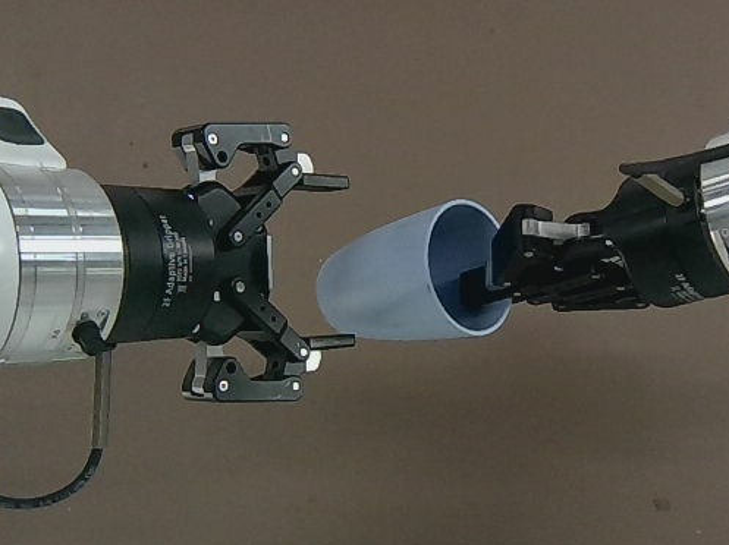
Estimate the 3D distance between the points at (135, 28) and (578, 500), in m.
0.560
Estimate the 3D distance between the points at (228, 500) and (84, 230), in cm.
47.1
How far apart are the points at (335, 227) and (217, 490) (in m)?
0.242
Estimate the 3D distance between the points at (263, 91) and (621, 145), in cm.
31.5
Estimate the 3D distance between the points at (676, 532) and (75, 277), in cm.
58.1
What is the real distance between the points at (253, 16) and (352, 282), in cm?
39.1
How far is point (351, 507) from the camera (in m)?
0.839
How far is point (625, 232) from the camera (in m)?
0.513
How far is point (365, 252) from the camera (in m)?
0.587
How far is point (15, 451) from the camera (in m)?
0.830
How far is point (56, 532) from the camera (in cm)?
82.4
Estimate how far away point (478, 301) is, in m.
0.605
